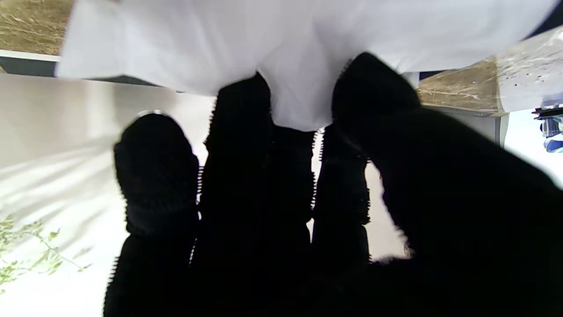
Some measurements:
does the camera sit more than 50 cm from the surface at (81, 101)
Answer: No.
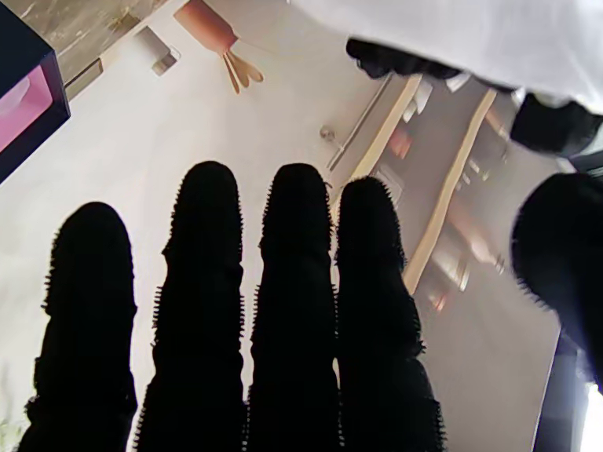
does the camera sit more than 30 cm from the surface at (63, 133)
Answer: Yes.
